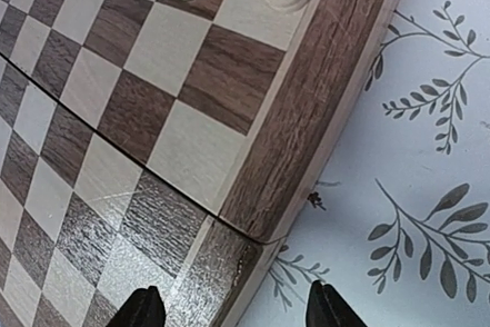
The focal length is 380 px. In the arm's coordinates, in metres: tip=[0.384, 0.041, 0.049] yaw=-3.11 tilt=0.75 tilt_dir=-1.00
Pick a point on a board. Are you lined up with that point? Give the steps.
Board: pixel (135, 137)
Where the gripper would land if lowered vertically: (283, 269)
Offset right in the image ≈ -0.047 m
Offset up in the image ≈ 0.051 m
Image right, in the arm's axes = (cos(yaw), sin(yaw)) = (cos(-3.11), sin(-3.11)) = (-1.000, -0.032)
Image up, in the arm's axes = (-sin(yaw), cos(yaw)) = (0.032, -1.000)
Move = offset right × image right + offset up × image up = -0.047 × (-1.000, -0.032) + 0.051 × (0.032, -1.000) = (0.049, -0.049) m
Goal = tip + move = (0.384, 0.041) + (0.049, -0.049) = (0.433, -0.008) m
Distance to move = √(0.049² + (-0.049)²) = 0.069 m
Lined up (within 0.02 m)? 0.069 ≥ 0.02, so no
